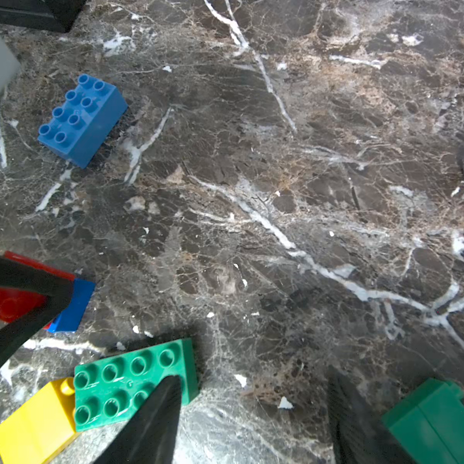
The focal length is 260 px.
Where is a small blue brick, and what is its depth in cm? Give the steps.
Position in the image: (82, 123)
Edges: (57, 154), (107, 83)
Apparent span = √((107 − 57)² + (154 − 83)²) = 87 px
True span ≈ 6.4 cm
Distance = focal length × true span / apparent span = 260 × 6.4 / 87 = 19.1 cm
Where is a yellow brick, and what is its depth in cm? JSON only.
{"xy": [35, 432], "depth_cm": 14.8}
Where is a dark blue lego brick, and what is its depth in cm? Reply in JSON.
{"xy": [66, 323], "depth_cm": 16.8}
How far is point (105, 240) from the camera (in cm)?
19.1
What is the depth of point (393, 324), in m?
0.160
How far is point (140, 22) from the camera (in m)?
0.252
